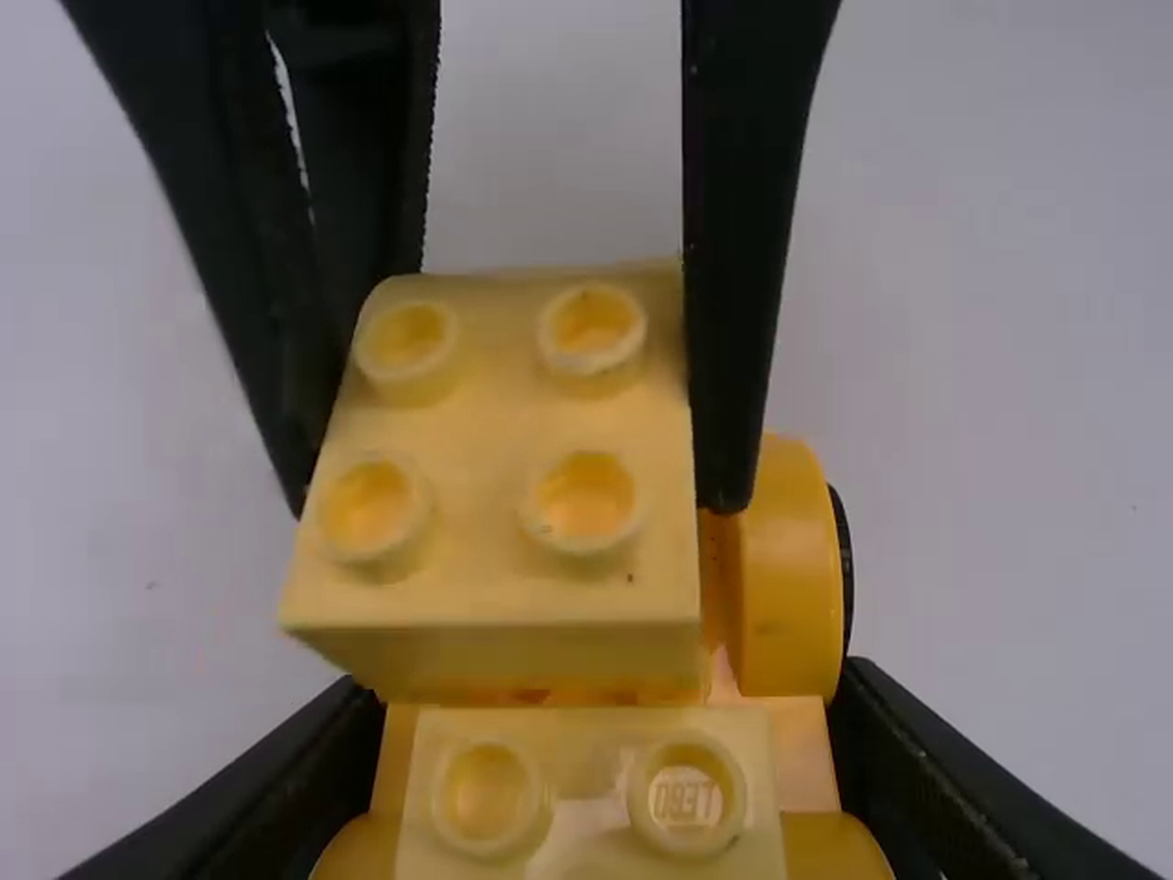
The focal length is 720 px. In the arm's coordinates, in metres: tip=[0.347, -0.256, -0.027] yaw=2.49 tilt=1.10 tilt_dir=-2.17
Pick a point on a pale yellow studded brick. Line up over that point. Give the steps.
Pale yellow studded brick: at (587, 794)
Going straight down, the gripper lands at: (605, 706)
Error right in the image: about 0.001 m
Error up in the image: about -0.016 m
Image right, in the arm's axes = (cos(yaw), sin(yaw)) = (cos(2.49), sin(2.49)) = (-0.795, 0.606)
Image up, in the arm's axes = (-sin(yaw), cos(yaw)) = (-0.606, -0.795)
Move = error right * image right + error up * image up = 0.001 * (-0.795, 0.606) + (-0.016) * (-0.606, -0.795) = (0.009, 0.013) m
Target = tip + move = (0.347, -0.256) + (0.009, 0.013) = (0.356, -0.243) m
Length of the move = sqrt(0.009^2 + 0.013^2) = 0.016 m
Lined up before the move (within 0.02 m)? 0.016 < 0.02, so yes
